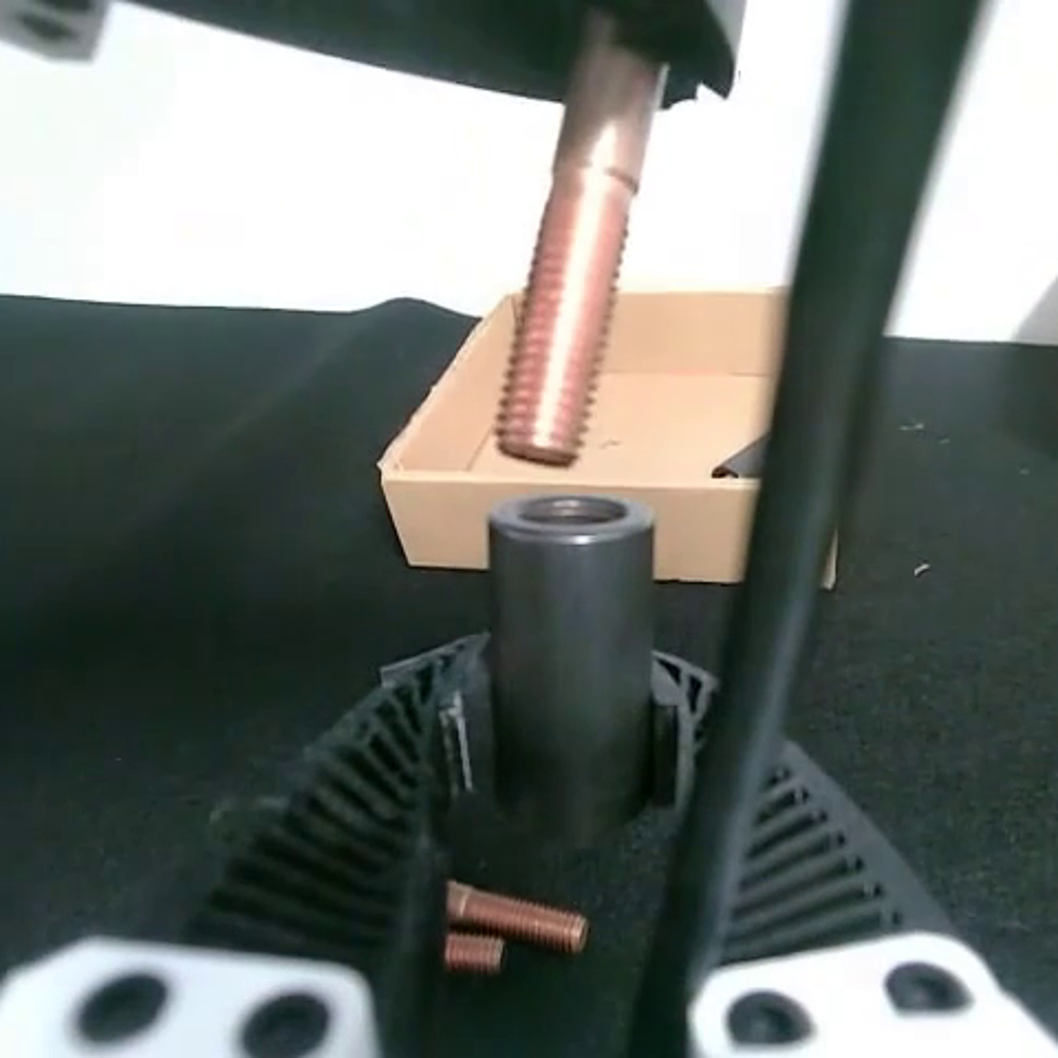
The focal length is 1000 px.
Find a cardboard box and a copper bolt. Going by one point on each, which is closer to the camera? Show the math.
Cardboard box: at (693, 358), depth: about 42.7 cm
Copper bolt: at (613, 93), depth: about 9.9 cm
Comparison: 9.9 < 42.7
Closer to the camera: copper bolt
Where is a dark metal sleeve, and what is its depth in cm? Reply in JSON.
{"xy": [569, 556], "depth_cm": 10.5}
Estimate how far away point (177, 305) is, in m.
0.582
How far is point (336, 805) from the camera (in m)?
0.095
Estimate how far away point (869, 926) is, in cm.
8.5
